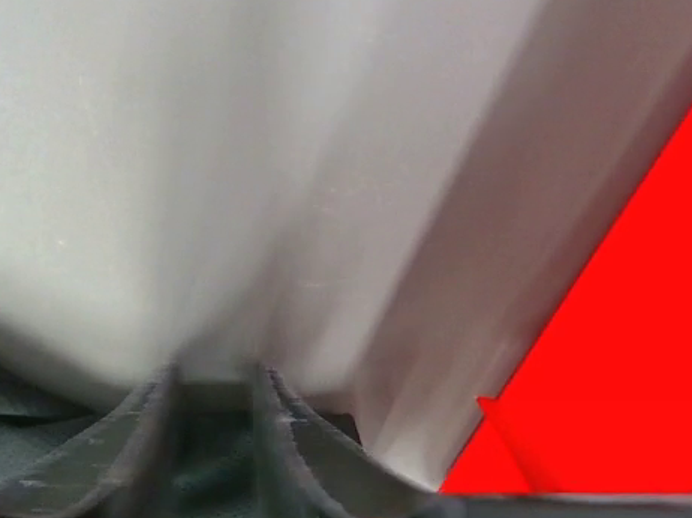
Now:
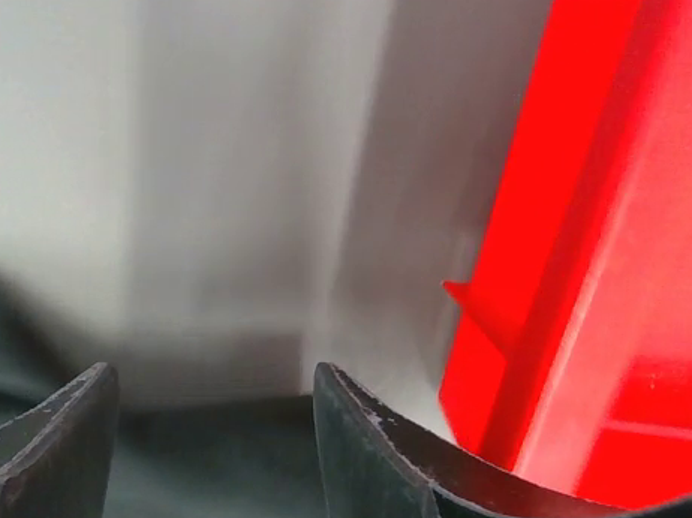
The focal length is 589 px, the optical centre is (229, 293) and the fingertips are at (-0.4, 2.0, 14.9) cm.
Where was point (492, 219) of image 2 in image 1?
[540, 338]
